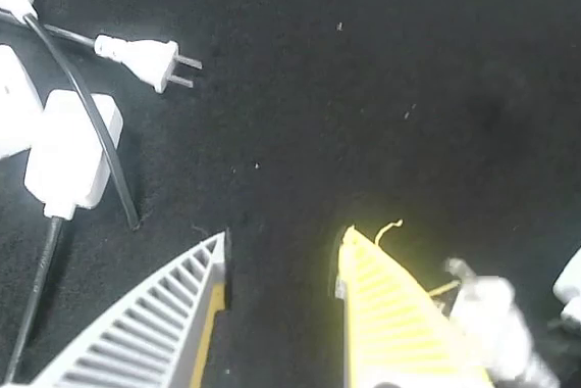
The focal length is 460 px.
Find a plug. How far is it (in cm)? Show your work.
Location: (151, 58)
Edge pixels: (135, 76), (157, 41)
Apparent size = sqrt((157 - 135)^2 + (76 - 41)^2) = 41 px
Actual size: about 2.1 cm
Depth = focal length * actual size / apparent size = 460 * 2.1 / 41 = 23.6 cm
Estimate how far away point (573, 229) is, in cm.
22.3
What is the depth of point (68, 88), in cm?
23.1
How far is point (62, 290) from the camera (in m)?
0.194
